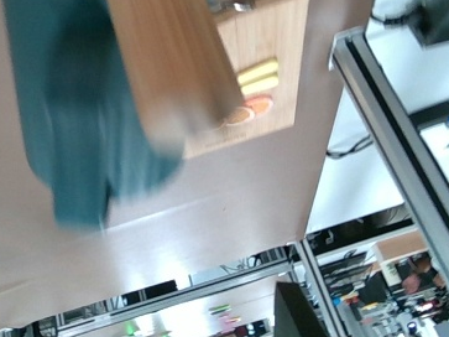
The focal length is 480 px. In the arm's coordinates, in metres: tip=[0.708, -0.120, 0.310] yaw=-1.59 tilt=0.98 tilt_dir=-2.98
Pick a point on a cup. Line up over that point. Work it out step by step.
Cup: pixel (75, 111)
Going straight down, the gripper lands at: (104, 190)
Gap right in the image ≈ -0.003 m
Gap up in the image ≈ 0.030 m
Image right, in the arm's axes = (cos(yaw), sin(yaw)) = (cos(-1.59), sin(-1.59)) = (-0.019, -1.000)
Image up, in the arm's axes = (-sin(yaw), cos(yaw)) = (1.000, -0.019)
Move = gap right * image right + gap up * image up = -0.003 * (-0.019, -1.000) + 0.030 * (1.000, -0.019) = (0.030, 0.002) m
New position = tip + move = (0.708, -0.120) + (0.030, 0.002) = (0.738, -0.118) m
Distance to move = sqrt(0.030^2 + 0.002^2) = 0.030 m
Lined up before the move (within 0.02 m)? 0.030 >= 0.02, so no
